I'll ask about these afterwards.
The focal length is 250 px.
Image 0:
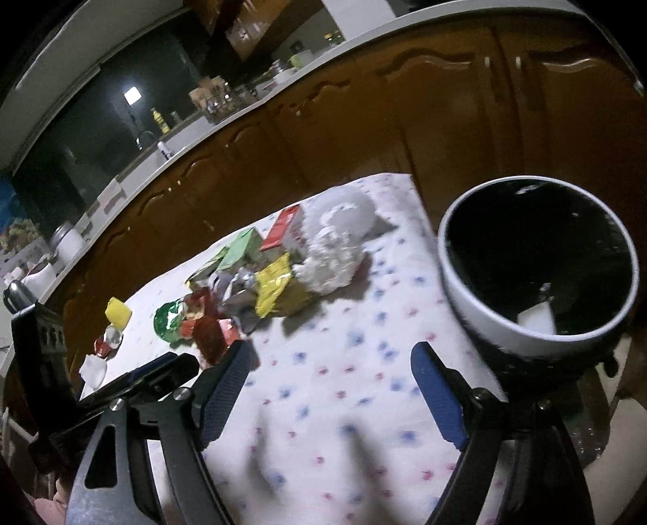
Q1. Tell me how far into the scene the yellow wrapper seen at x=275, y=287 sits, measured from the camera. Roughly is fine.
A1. About 22 centimeters.

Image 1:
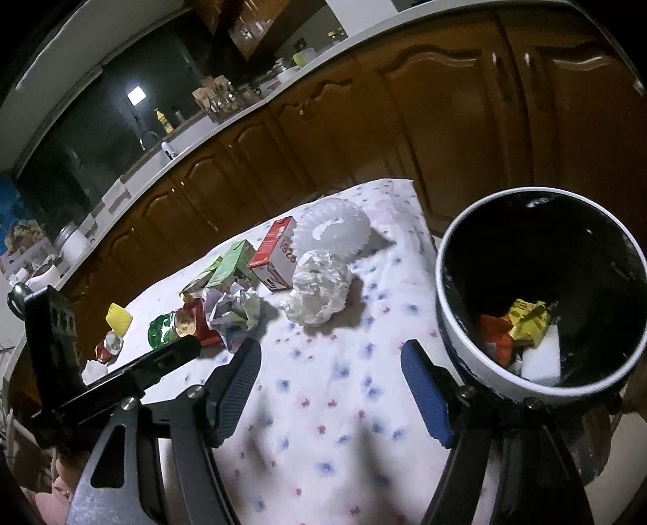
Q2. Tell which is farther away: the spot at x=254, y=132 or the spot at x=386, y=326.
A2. The spot at x=254, y=132 is further away.

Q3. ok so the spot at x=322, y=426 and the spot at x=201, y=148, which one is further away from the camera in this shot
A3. Farther: the spot at x=201, y=148

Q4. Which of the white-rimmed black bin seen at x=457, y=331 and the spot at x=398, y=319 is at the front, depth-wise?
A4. Looks like the white-rimmed black bin seen at x=457, y=331.

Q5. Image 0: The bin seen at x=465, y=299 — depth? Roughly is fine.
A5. Its depth is about 15 centimeters.

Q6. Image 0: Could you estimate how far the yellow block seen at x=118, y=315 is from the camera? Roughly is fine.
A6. It's roughly 46 centimeters from the lens.

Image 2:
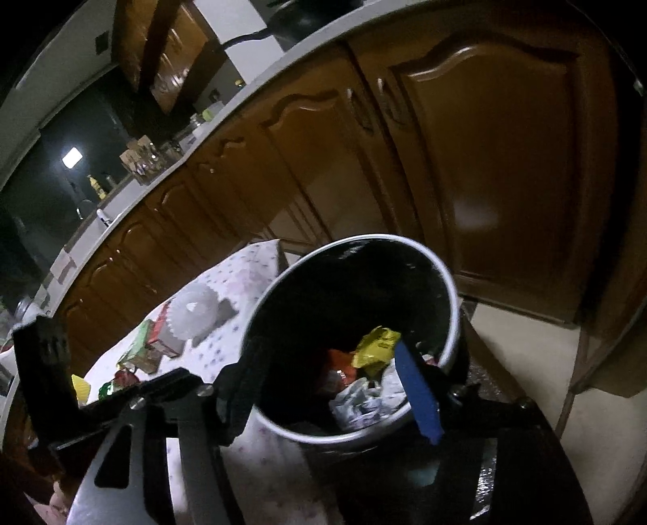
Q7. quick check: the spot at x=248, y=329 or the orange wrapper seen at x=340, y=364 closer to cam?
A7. The spot at x=248, y=329, by the look of it.

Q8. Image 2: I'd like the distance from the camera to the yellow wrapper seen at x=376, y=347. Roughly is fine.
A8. 30 centimeters or so.

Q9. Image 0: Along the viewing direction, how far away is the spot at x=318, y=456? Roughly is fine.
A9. The spot at x=318, y=456 sits about 14 centimeters away.

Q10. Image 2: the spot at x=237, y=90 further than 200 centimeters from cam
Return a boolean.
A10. false

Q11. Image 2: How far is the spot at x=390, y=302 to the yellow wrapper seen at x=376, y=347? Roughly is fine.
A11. Around 6 centimeters, point to point.

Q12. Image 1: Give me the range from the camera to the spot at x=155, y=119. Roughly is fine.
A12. That's 130 centimeters.

